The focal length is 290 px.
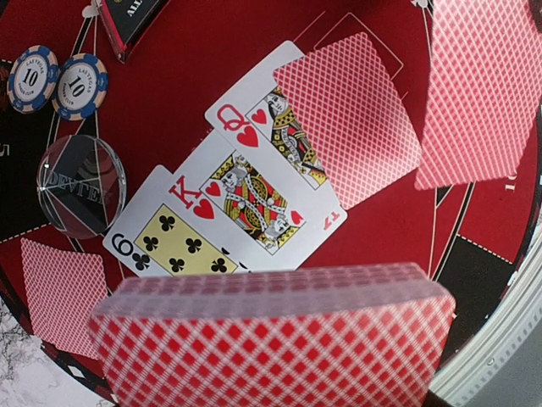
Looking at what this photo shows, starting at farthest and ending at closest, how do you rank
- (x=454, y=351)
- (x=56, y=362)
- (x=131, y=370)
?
1. (x=454, y=351)
2. (x=56, y=362)
3. (x=131, y=370)

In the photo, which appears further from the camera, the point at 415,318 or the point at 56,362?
the point at 56,362

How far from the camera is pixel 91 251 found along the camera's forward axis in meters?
0.15

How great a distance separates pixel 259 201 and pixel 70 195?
11.1 cm

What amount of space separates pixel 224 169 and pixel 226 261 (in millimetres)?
53

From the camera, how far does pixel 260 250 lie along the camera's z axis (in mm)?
162

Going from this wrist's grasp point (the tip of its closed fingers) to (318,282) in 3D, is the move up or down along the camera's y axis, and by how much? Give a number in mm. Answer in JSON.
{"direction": "up", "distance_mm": 40}

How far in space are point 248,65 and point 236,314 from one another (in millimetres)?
135

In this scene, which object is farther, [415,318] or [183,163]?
[183,163]

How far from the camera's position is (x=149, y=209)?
0.491 ft

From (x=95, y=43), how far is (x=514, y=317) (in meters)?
0.43

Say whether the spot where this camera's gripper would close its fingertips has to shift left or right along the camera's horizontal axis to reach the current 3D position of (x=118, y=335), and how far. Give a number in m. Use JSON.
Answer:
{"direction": "left", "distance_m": 0.026}

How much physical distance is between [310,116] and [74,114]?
0.14m

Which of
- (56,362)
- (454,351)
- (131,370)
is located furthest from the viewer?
(454,351)

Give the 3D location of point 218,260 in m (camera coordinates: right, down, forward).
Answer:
(-0.033, 0.029, 0.161)

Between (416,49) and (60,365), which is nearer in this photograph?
(416,49)

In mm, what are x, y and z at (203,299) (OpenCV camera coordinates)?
(-11, 14, 43)

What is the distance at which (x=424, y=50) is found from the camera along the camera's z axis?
0.476ft

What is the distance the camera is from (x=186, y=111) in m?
0.14

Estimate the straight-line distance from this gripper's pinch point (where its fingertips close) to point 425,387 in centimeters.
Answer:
6.0

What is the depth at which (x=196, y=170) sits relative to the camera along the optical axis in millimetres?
148

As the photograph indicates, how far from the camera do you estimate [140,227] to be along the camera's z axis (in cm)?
15.1

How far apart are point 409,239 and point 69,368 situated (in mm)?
282

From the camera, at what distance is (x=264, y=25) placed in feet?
0.44

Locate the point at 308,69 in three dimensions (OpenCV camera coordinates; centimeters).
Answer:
(1.8, -7.6, 14.2)

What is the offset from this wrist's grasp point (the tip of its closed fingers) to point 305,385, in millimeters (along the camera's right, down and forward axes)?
(4, -25, -53)

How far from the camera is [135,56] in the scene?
0.425ft
